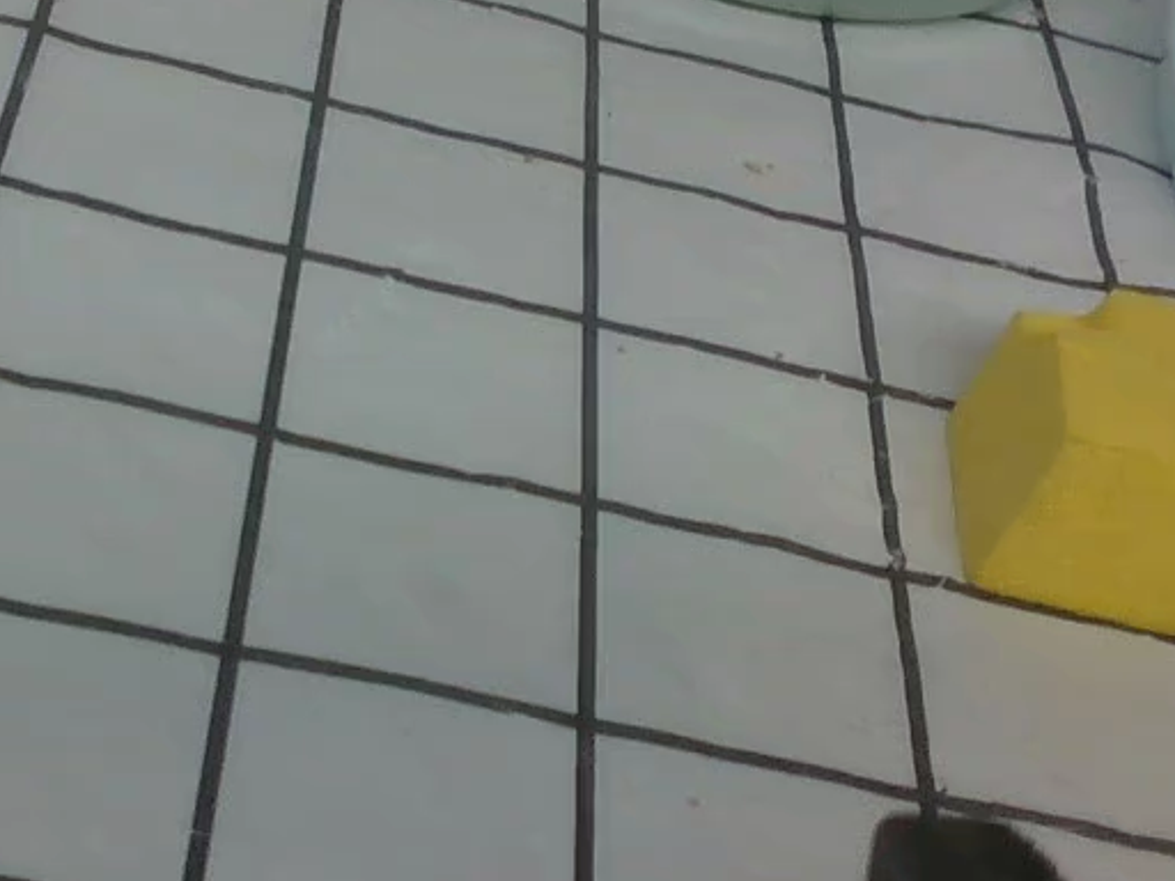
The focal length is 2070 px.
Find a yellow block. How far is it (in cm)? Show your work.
Position in the image: (1118, 457)
Edges: (1088, 619), (1162, 294)
Apparent size = sqrt((1162 - 1088)^2 + (619 - 294)^2) = 333 px
Physical size: about 5.1 cm
Depth = focal length * physical size / apparent size = 2070 * 5.1 / 333 = 31.7 cm
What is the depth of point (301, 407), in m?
0.310
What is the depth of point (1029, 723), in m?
0.302
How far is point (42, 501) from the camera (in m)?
0.283
